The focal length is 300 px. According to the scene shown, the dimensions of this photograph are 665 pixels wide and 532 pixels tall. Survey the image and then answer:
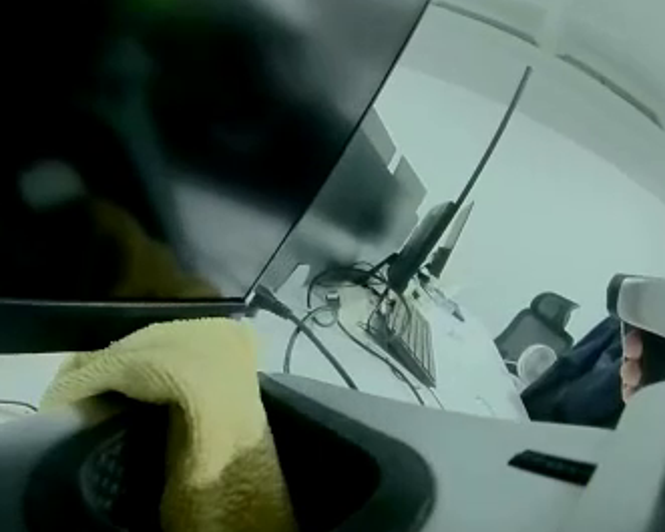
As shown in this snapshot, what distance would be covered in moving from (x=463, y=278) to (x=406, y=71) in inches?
87.89

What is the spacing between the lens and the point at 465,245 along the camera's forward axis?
3.040m

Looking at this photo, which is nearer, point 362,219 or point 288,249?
point 288,249

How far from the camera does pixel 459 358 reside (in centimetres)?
86.4

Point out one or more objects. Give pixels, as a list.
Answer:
- cloth [209,448]

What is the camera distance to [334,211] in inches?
18.08

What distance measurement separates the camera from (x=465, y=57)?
2958 mm

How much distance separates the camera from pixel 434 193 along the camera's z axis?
10.209 feet

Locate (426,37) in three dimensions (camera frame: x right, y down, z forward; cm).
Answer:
(126.1, -248.8, 306.3)

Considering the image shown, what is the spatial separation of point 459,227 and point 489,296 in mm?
1800

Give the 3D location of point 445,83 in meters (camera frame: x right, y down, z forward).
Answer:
(1.306, -1.847, 3.032)

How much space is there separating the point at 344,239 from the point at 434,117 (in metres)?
3.104

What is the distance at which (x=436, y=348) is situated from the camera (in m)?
0.819

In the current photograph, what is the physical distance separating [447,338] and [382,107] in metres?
2.967

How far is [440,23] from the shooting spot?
301.1 cm

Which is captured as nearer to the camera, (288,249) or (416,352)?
(288,249)

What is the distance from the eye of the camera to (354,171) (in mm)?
435
